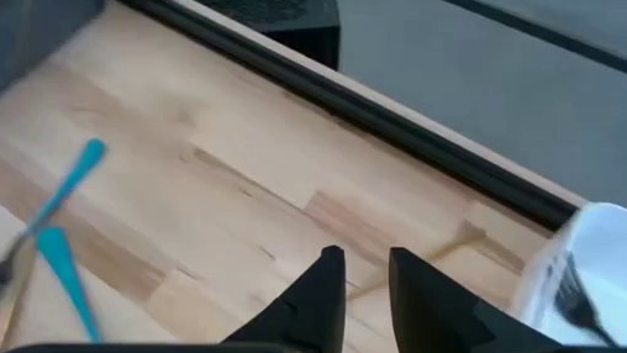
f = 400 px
> From the camera, how far is the fork seen at (572, 299)? A rough figure will do.
279 millimetres
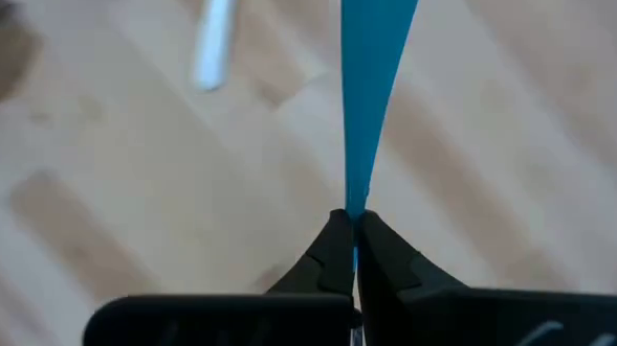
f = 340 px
> From the camera, how far is the blue-handled utensil seen at (367, 73)? A rough figure will do.
81 millimetres
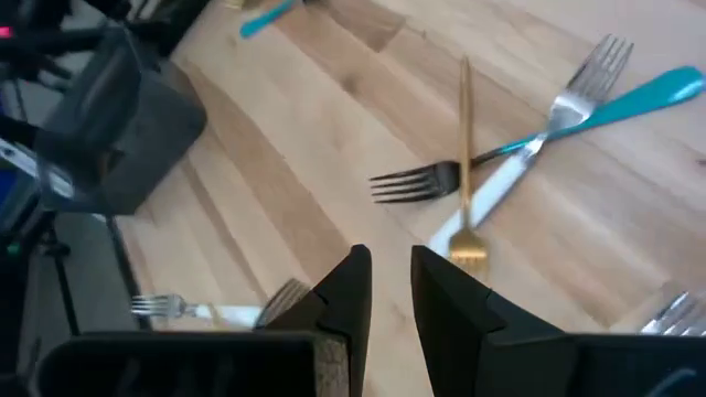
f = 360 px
> From the camera, how far is the gold fork seen at (463, 156)? A rough figure will do.
258 millimetres
